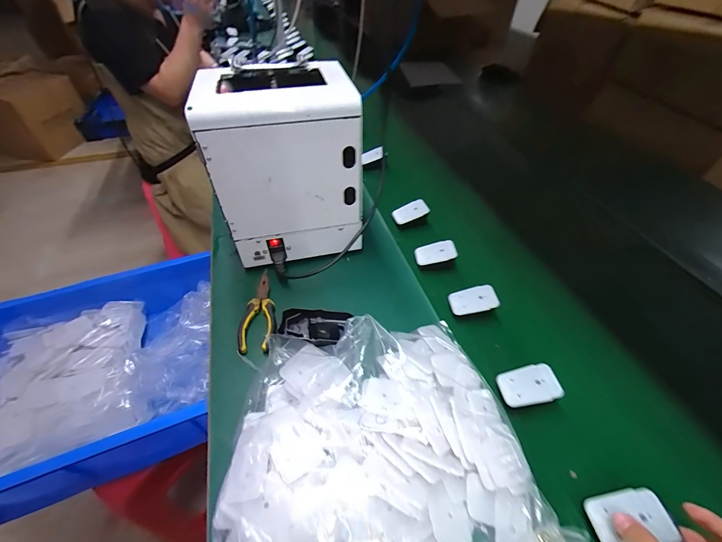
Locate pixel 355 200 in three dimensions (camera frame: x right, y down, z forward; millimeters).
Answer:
(-9, -114, 517)

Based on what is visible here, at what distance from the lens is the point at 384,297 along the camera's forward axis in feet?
2.000

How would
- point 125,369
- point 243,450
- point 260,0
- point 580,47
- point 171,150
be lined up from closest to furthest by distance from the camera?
point 243,450 → point 125,369 → point 171,150 → point 580,47 → point 260,0

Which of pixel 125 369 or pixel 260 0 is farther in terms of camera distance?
pixel 260 0

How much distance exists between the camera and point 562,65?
1345mm

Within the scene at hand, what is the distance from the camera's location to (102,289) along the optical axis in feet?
2.347

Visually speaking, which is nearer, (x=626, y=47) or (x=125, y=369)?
(x=125, y=369)

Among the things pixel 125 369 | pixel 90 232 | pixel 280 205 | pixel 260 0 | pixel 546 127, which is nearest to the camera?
pixel 280 205

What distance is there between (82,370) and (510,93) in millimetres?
1787

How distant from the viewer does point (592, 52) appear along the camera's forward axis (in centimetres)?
123.5

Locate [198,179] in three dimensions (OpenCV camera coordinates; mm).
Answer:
(-575, -323, 1134)

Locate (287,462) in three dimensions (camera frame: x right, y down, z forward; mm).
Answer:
(-75, 195, 326)

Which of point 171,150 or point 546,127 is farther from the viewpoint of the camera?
point 546,127

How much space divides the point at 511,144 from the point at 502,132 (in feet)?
0.251

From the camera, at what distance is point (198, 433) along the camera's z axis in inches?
22.81

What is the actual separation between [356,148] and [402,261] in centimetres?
22.9

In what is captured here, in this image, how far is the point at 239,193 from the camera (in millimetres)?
460

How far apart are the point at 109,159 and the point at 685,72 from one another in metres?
3.019

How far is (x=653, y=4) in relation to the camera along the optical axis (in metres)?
1.115

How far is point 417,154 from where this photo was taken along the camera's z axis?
5.550 ft

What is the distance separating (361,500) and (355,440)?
2.20 inches

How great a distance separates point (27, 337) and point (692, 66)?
1.983 m

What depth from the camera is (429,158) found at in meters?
1.763
